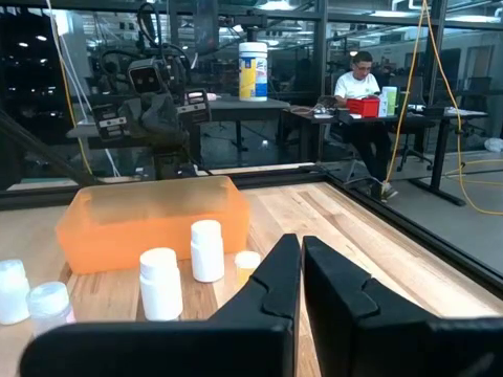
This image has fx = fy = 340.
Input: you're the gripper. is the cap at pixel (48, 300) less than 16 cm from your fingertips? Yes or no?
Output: No
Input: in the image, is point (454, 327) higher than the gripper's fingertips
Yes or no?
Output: No.
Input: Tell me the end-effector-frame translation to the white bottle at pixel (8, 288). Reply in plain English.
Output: Seen from the gripper's frame, the fingertips reach the white bottle at pixel (8, 288) by moving 27.9 cm left, 16.0 cm down and 18.9 cm forward.
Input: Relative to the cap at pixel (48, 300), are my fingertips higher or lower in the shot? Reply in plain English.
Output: The fingertips are higher in the shot.
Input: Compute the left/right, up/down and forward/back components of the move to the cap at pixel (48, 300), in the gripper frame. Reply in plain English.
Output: In the end effector's frame, the offset from the fingertips to the cap at pixel (48, 300) is 21.0 cm left, 14.2 cm down and 15.0 cm forward.
